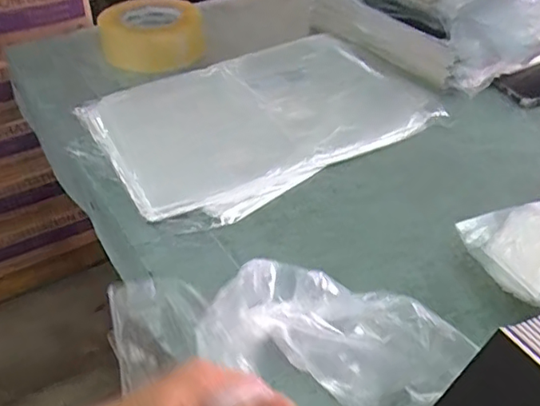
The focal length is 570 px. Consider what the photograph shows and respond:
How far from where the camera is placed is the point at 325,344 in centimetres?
38.2

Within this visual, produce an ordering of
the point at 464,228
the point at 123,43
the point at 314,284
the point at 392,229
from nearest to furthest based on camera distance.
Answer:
the point at 314,284
the point at 464,228
the point at 392,229
the point at 123,43

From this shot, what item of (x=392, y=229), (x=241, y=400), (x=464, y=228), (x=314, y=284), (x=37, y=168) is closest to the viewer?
(x=241, y=400)

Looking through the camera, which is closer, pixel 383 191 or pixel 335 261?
pixel 335 261

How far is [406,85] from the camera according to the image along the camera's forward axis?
71.9cm

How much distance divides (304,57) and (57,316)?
1.14 m

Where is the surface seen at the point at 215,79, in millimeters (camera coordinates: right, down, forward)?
(-69, -155, 712)

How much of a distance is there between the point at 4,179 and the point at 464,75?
45.41 inches

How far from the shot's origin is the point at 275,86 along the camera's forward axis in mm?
704

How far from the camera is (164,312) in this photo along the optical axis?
449 millimetres

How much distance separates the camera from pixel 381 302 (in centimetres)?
40.9

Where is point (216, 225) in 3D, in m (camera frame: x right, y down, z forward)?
(-0.050, 0.021, 0.523)

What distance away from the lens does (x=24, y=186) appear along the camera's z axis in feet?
4.73

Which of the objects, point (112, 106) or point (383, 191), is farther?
point (112, 106)

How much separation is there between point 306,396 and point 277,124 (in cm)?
32.7

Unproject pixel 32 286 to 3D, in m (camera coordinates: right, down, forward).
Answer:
(-0.656, 0.230, 1.568)

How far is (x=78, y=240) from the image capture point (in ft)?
5.10

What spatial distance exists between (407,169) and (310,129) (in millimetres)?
114

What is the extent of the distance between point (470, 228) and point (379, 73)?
0.32 m

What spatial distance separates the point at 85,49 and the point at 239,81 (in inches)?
10.72

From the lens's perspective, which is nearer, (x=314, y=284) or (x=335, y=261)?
(x=314, y=284)

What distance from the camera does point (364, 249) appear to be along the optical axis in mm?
509

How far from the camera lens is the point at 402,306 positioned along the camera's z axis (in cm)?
40.3
